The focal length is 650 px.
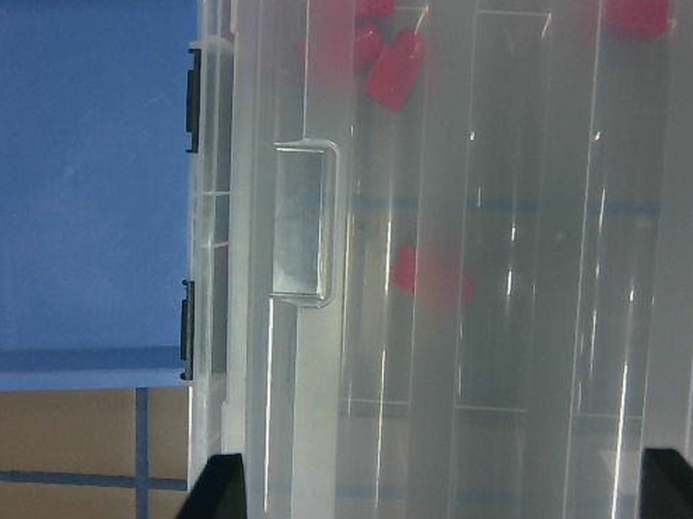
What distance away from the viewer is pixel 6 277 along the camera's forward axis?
21.23 inches

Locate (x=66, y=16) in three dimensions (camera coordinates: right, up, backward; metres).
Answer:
(-0.215, 0.188, -0.504)

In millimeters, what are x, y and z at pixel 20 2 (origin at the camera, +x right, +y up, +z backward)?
(-251, 199, -506)

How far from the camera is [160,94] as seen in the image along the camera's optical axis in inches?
19.87

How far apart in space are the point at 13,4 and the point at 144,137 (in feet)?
0.468

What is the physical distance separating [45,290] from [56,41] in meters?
0.196

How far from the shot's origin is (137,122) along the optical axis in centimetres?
51.0

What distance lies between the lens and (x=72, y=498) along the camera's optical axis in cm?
56.2

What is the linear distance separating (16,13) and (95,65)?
0.073 metres

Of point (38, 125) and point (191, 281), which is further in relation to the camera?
point (38, 125)

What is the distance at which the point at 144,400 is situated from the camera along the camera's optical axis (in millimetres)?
541

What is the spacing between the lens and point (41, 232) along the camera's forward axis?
20.90 inches

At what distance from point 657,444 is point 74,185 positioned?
447 millimetres

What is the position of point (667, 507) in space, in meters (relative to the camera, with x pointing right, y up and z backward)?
(0.065, -0.050, -0.129)

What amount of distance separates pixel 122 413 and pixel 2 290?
0.453 ft

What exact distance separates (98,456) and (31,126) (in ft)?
0.890

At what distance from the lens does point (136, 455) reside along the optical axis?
1.804 ft

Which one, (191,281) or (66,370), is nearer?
(191,281)

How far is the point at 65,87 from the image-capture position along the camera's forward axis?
0.512 m

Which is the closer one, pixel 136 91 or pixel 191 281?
pixel 191 281

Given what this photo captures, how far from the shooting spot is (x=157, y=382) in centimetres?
52.1
